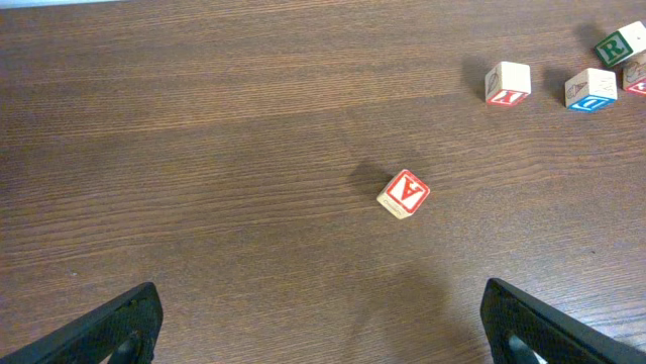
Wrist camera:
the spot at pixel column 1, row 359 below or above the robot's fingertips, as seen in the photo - below
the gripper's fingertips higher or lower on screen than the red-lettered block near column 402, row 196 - lower
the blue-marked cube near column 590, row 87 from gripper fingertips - 376 millimeters
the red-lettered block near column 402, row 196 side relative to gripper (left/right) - right
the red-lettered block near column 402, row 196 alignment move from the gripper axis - right: 67 millimeters and down: 61 millimeters
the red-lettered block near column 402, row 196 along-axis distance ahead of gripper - 175 millimeters
